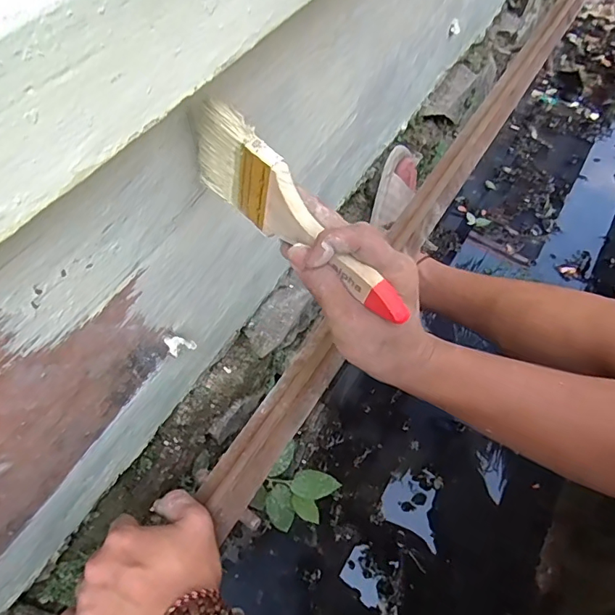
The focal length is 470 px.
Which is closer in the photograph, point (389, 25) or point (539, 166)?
point (389, 25)

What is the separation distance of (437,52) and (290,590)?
32.26 inches

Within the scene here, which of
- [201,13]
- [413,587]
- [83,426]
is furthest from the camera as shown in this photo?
[413,587]

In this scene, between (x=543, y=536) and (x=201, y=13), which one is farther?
(x=543, y=536)

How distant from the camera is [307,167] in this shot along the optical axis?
540mm

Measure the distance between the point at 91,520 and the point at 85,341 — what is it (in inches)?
9.65

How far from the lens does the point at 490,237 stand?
3.180ft

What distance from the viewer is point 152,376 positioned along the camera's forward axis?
45.4 centimetres

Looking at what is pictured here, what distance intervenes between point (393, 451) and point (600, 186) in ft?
2.543

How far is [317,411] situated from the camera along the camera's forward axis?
76.5cm

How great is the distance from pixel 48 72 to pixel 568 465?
0.367 metres

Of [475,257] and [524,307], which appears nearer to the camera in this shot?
[524,307]

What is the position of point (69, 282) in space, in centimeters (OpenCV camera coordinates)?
(-15.6, -1.6, 31.1)

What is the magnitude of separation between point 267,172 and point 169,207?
0.101 metres

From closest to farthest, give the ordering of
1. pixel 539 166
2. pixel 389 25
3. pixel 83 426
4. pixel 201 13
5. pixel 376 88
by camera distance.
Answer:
pixel 201 13, pixel 83 426, pixel 389 25, pixel 376 88, pixel 539 166

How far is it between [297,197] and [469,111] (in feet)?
2.529

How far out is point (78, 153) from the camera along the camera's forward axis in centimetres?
22.0

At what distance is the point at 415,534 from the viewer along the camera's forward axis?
2.252 ft

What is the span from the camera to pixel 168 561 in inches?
12.36

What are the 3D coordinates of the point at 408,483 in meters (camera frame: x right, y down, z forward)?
(0.153, 0.267, 0.719)

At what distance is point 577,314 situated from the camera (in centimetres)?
51.3

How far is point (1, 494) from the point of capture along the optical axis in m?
0.351

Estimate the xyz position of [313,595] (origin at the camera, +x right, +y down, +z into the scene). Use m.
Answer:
(0.008, 0.395, 0.649)
